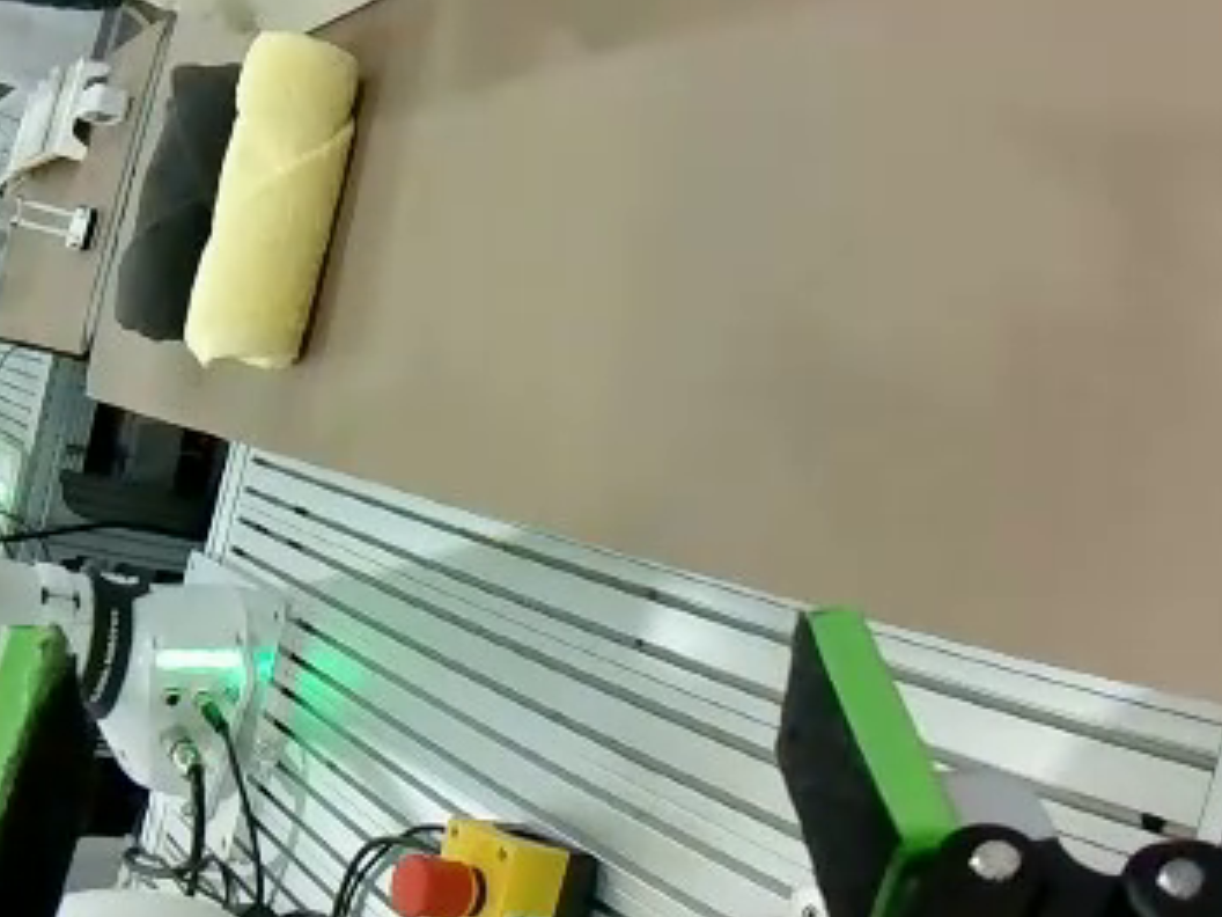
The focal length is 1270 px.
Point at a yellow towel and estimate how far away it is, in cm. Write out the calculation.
Position in the image: (258, 269)
Opposite edges: (239, 360), (311, 38)
Size in pixels = √((311 − 239)² + (360 − 38)²) = 330 px
True size ≈ 21.2 cm
Depth = focal length × true size / size in pixels = 1270 × 21.2 / 330 = 81.6 cm
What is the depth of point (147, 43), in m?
2.07
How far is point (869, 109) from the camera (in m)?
0.44
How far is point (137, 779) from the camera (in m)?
1.08
